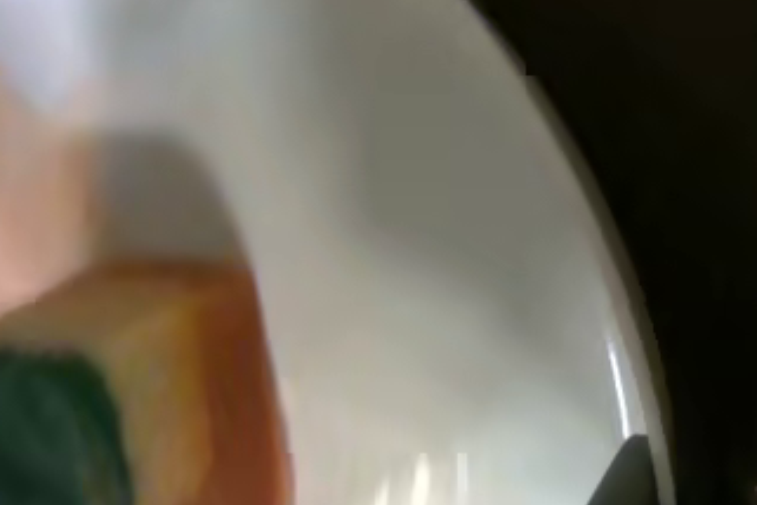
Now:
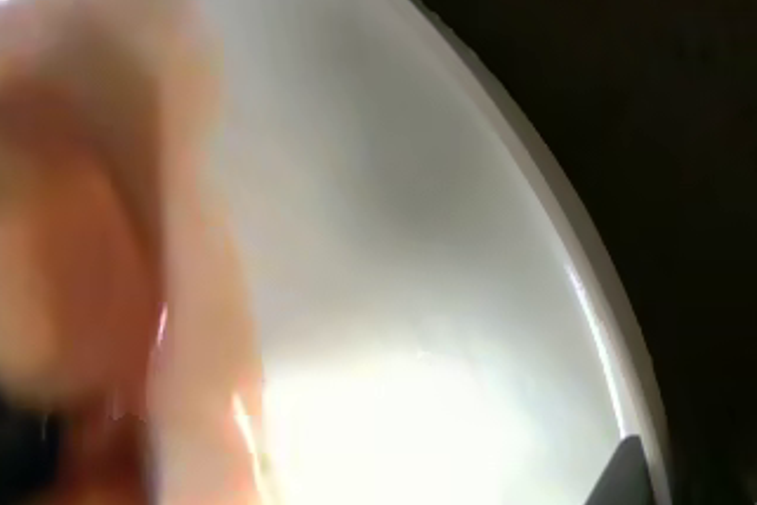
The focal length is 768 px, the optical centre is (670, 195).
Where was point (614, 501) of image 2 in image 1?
on the gripper
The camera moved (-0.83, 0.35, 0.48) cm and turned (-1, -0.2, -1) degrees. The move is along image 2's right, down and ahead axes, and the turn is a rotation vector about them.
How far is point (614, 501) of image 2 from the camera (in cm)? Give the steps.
In image 1: it moves with the camera, so can't triangulate
Depth ≈ 7.4 cm
